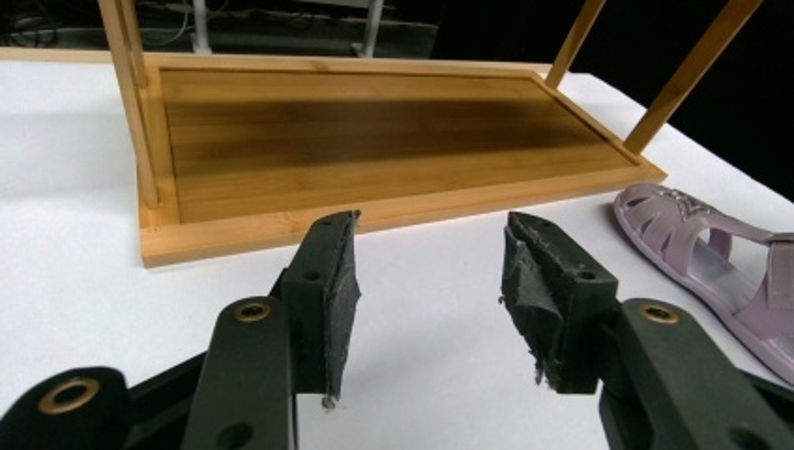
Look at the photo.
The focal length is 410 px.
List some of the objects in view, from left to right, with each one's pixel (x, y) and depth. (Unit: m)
wooden shoe rack: [236, 152]; 0.285 m
purple sandal: [688, 239]; 0.285 m

